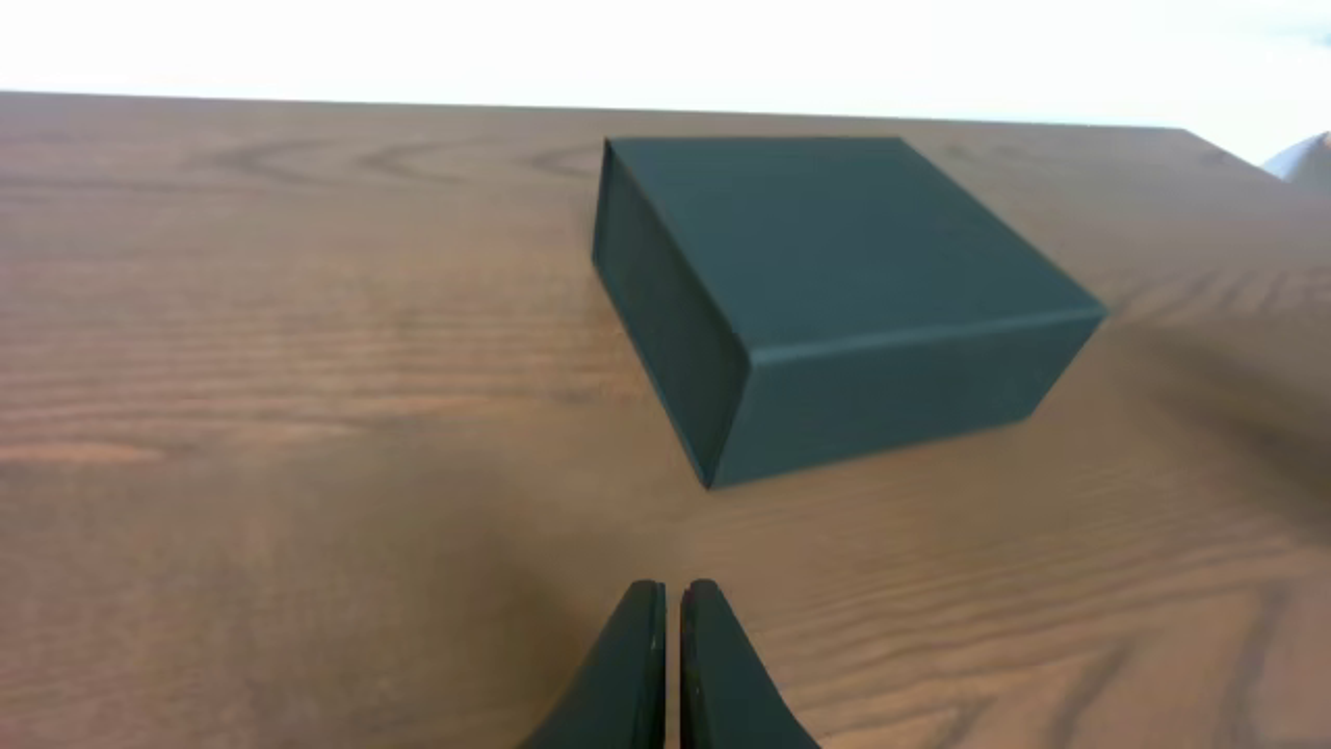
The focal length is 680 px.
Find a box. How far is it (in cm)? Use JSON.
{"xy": [853, 321], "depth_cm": 27.7}
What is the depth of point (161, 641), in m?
0.219
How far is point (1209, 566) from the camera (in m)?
0.324
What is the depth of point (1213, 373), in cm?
45.3
